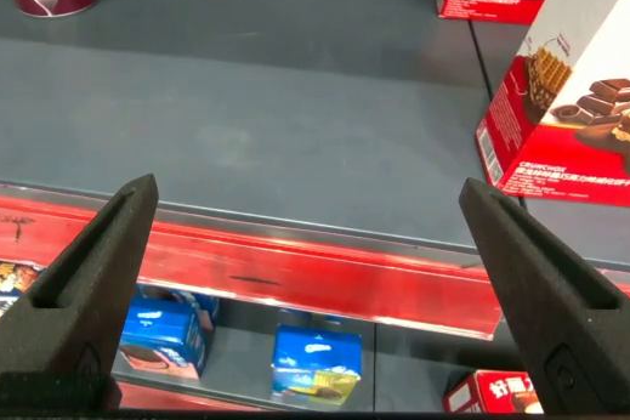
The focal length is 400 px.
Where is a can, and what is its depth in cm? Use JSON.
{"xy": [51, 3], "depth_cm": 30.9}
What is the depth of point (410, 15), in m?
0.329
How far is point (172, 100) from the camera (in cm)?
25.5
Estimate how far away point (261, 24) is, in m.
0.316
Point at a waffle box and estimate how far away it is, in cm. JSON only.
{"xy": [318, 355], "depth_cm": 41.9}
